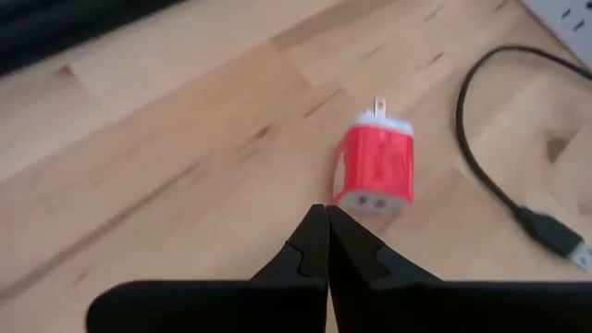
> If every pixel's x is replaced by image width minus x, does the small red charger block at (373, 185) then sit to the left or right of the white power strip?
Right.
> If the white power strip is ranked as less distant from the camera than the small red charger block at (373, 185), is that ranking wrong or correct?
Wrong.
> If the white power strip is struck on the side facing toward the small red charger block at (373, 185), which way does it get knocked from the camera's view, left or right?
Right.
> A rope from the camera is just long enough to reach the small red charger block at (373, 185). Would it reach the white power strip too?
No.
